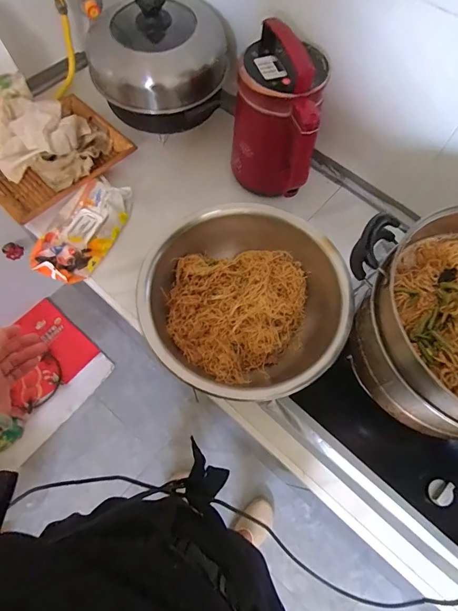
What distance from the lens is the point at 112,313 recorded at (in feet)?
5.334

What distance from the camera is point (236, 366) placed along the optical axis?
683 millimetres

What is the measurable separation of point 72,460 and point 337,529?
99.3 centimetres

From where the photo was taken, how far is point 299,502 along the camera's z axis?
1334mm

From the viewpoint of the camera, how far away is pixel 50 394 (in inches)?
57.28

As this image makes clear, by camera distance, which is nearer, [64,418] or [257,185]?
[257,185]

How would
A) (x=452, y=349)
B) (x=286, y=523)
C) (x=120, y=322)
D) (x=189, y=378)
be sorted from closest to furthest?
1. (x=452, y=349)
2. (x=189, y=378)
3. (x=286, y=523)
4. (x=120, y=322)

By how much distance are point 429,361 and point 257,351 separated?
0.996ft

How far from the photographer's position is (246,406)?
0.688m

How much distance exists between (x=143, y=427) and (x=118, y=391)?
18.1 centimetres

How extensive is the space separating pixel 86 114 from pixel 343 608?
171.8cm

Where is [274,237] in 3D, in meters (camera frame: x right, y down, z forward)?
(0.095, -0.142, 0.770)

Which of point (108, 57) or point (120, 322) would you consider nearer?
point (108, 57)

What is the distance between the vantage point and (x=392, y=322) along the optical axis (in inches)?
19.96

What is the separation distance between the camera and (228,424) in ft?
4.761

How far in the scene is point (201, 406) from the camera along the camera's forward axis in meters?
1.485

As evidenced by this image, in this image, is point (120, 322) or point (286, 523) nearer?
point (286, 523)

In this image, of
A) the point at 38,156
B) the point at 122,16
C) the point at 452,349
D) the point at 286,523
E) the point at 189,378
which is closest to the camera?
the point at 452,349

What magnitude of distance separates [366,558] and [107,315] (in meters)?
1.353

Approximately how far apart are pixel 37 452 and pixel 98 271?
944 mm

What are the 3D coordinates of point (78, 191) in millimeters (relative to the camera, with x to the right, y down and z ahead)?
(-352, -266, 863)

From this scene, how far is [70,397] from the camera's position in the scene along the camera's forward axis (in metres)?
1.458

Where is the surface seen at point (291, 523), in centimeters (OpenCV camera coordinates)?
(22.7, 78.7, 133.4)
